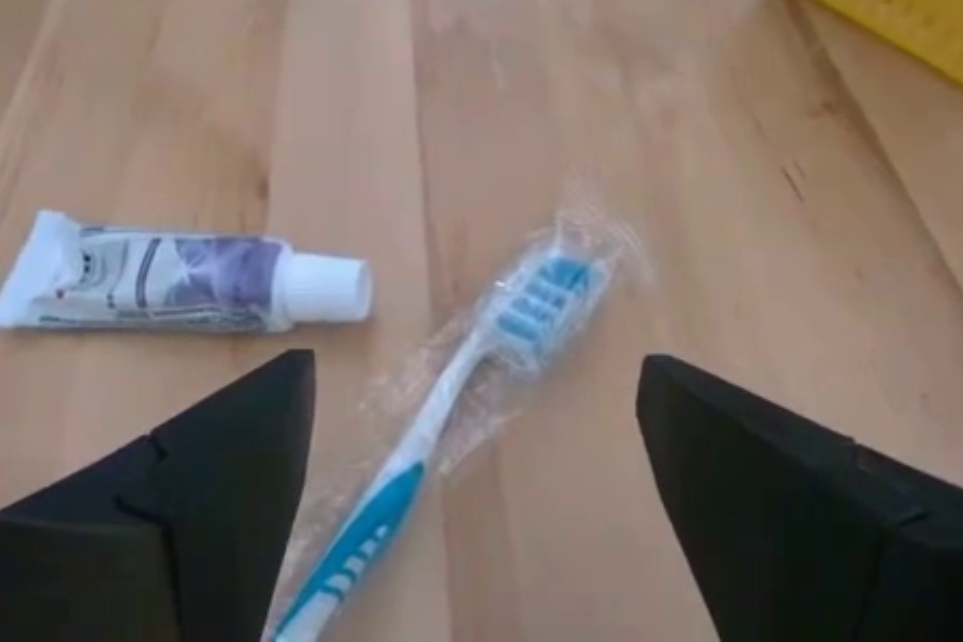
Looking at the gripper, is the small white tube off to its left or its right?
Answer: Left.
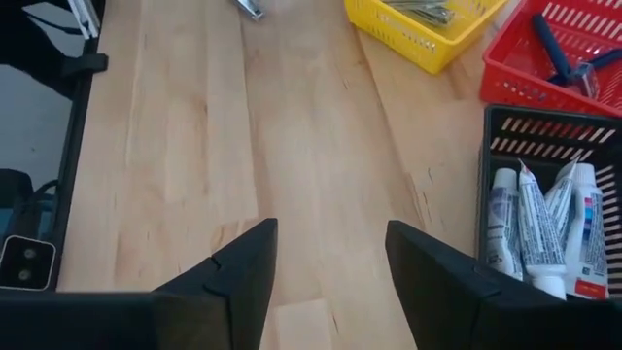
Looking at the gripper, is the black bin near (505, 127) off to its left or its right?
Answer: Right.
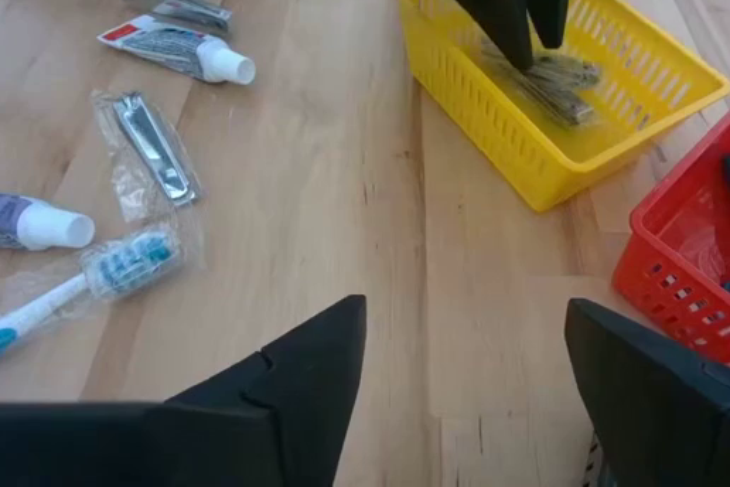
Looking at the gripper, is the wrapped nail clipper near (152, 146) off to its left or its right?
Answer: Left.
